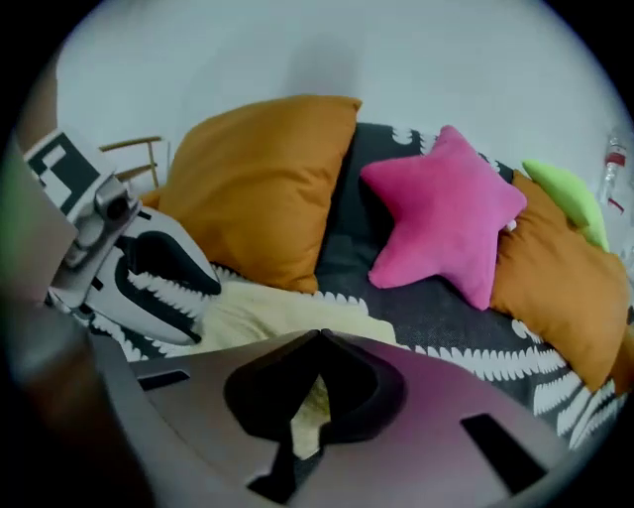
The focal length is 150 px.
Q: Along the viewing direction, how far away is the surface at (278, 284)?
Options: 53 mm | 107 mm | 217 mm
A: 217 mm
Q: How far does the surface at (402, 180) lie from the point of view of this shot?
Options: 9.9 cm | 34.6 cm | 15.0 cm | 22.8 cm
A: 22.8 cm
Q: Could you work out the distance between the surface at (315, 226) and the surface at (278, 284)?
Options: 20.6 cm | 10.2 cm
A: 10.2 cm
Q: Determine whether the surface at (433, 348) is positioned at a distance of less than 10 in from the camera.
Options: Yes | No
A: Yes
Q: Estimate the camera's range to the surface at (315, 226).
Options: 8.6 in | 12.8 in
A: 8.6 in
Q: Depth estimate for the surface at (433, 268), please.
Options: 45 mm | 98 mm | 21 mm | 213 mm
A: 213 mm
